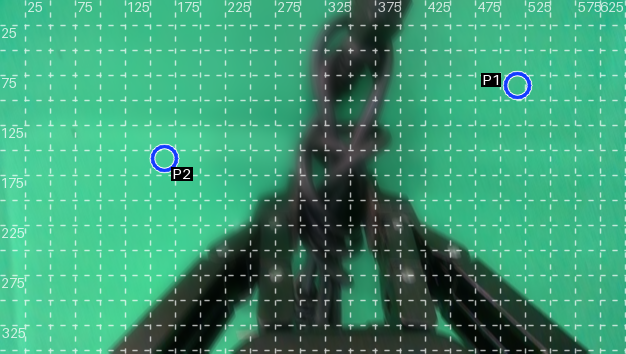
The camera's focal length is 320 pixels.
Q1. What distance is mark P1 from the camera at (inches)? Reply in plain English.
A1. 7.5 inches.

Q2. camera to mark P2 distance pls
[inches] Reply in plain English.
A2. I'd estimate 7.8 inches.

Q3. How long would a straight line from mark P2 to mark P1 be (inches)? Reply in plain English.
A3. Around 8.6 inches, point to point.

